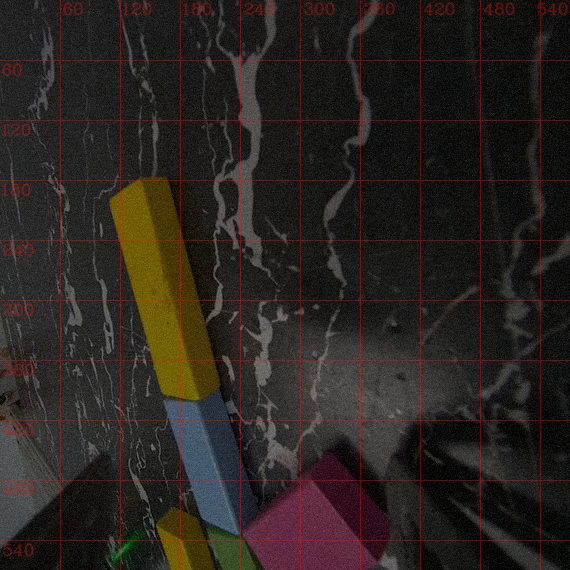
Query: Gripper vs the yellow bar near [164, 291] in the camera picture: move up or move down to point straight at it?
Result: up
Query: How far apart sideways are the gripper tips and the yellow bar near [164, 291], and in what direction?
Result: left 3.7 cm
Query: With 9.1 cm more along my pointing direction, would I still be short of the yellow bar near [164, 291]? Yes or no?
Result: no
